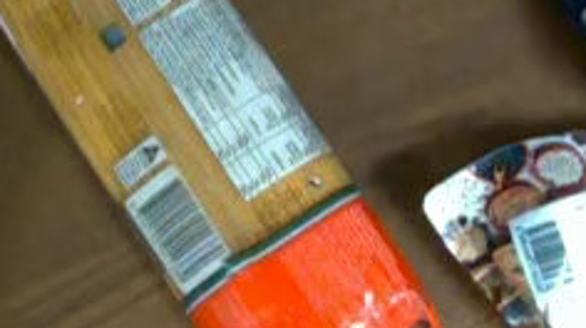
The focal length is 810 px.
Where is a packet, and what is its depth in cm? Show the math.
Location: (180, 108)
Edges: (78, 143), (250, 34)
Size in pixels = sqrt((250 - 78)^2 + (143 - 34)^2) = 204 px
True size ≈ 8.3 cm
Distance from the camera = focal length * true size / size in pixels = 810 * 8.3 / 204 = 33.0 cm
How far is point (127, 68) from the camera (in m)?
0.32
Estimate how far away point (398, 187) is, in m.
0.34
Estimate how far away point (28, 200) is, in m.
0.35
